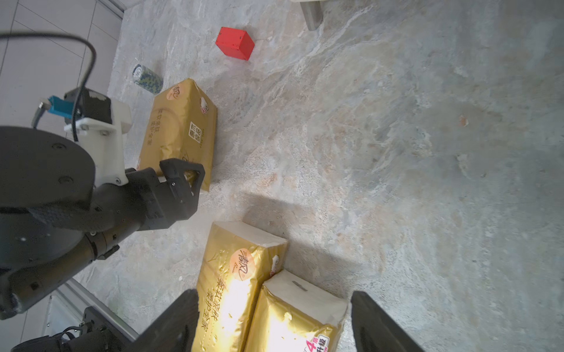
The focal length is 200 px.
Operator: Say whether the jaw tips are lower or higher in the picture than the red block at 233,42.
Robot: In the picture, the jaw tips appear lower than the red block at 233,42.
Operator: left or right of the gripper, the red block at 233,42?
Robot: Pretty sure it's left.
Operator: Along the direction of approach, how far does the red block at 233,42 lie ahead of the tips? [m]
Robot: Estimated 0.327m.
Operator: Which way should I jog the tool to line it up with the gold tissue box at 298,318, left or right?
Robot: The answer is right.
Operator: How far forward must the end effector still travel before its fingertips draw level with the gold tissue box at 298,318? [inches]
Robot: I'd say 1.9in.
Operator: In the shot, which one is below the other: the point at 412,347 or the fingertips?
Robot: In the shot, the point at 412,347 is below the fingertips.
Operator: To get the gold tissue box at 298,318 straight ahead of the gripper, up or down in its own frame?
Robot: It's down.
